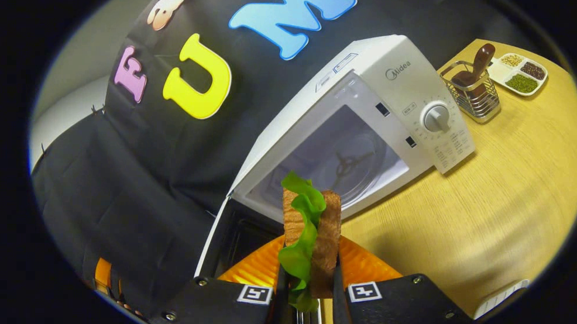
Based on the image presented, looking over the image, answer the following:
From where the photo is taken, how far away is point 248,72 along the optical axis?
1.769 ft

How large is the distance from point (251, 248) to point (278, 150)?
7.37 inches

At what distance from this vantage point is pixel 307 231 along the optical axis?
10.0cm

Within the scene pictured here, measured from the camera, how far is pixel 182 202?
0.838 m

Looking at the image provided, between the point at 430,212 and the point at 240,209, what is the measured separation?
0.326m

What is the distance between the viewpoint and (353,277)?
0.253 feet

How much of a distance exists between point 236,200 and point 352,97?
27.4cm

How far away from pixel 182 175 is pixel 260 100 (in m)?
0.559

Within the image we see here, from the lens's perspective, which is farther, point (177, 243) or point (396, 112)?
point (177, 243)

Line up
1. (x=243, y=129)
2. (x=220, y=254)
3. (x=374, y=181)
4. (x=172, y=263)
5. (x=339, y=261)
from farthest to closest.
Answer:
(x=172, y=263)
(x=243, y=129)
(x=374, y=181)
(x=220, y=254)
(x=339, y=261)

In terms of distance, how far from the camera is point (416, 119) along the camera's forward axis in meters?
0.177

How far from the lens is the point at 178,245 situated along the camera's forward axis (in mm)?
926

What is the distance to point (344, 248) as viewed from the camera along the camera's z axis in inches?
4.36

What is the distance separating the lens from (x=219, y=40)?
1.572ft

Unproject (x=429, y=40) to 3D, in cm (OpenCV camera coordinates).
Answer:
(42.0, -43.0, 33.3)

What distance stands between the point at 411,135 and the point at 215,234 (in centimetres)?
32.5

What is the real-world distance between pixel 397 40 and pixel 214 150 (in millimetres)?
750

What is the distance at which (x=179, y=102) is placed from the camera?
636 mm

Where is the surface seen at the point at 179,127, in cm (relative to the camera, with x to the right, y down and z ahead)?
(-47.9, -16.6, 70.6)

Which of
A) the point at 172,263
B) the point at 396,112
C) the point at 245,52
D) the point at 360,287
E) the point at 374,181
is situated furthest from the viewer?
the point at 172,263

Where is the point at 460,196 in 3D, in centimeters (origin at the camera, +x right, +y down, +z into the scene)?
(25.6, 6.3, 18.8)

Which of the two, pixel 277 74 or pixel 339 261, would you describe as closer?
pixel 339 261
